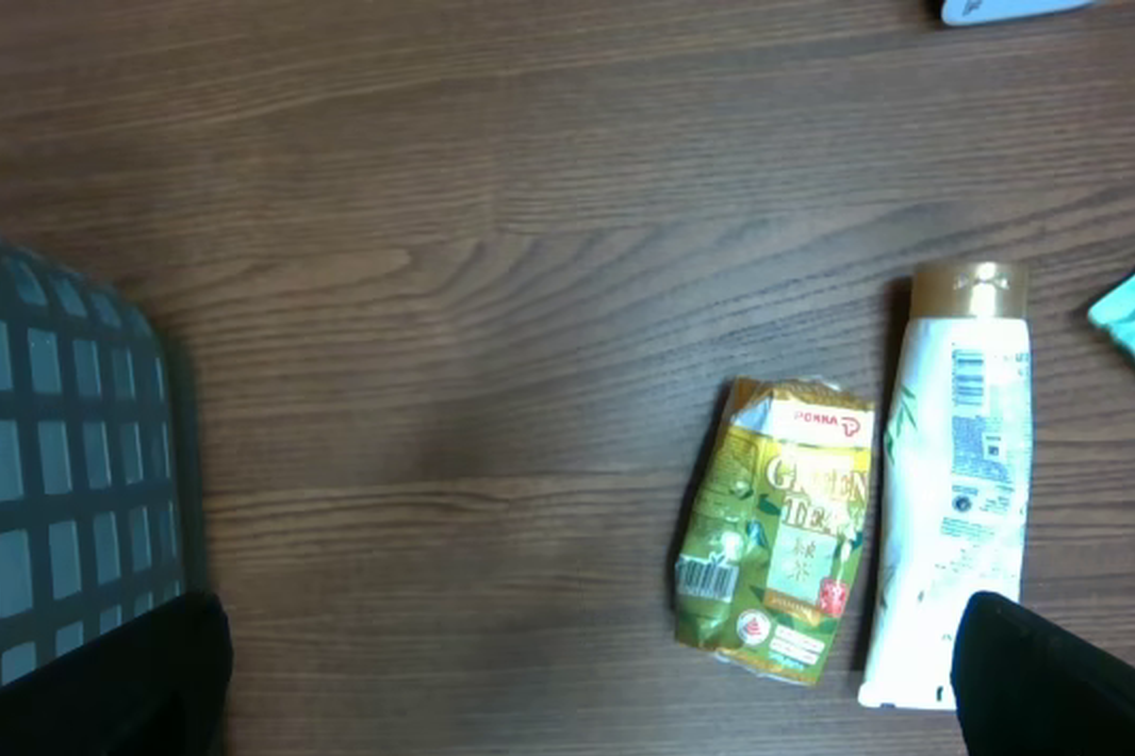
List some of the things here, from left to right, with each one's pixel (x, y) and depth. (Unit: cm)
1. green tea carton: [767, 565]; 31.0 cm
2. white tube: [959, 435]; 30.5 cm

